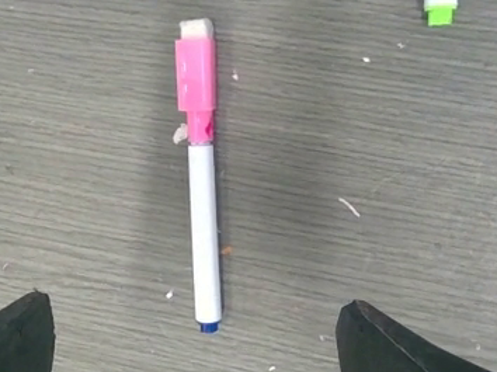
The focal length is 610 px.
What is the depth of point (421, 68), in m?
0.202
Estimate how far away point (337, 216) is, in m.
0.219
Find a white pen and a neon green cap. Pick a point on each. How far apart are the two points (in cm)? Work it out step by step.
White pen: at (194, 47), depth ≈ 20.1 cm
Neon green cap: at (438, 11), depth ≈ 19.0 cm
Gap across the image ≈ 7.7 cm
Depth gap = 20.1 − 19.0 = 1.1 cm
Total distance = √(gap across the image² + depth gap²) = √(7.7² + 1.1²) = 7.8 cm
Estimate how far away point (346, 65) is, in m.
0.206
